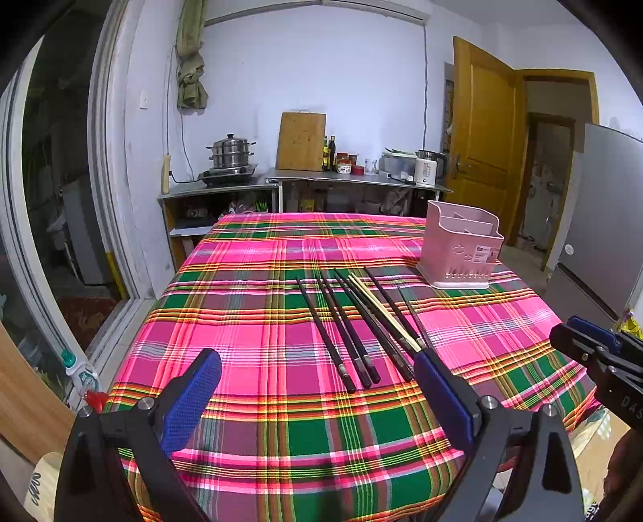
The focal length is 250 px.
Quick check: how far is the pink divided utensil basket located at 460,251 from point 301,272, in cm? Measured point to point, the pink divided utensil basket located at 460,251 and point 301,272 are 29.0 cm apart.
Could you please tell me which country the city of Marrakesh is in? Morocco
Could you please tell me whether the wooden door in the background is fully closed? No, the wooden door is standing open.
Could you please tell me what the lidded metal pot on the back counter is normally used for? It is normally used for cooking food.
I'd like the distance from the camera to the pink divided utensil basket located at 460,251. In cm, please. The range from the camera to the pink divided utensil basket located at 460,251 is 38.0 cm.
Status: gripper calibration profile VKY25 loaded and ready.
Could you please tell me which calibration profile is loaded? The loaded calibration profile is VKY25.
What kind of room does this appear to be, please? A home kitchen
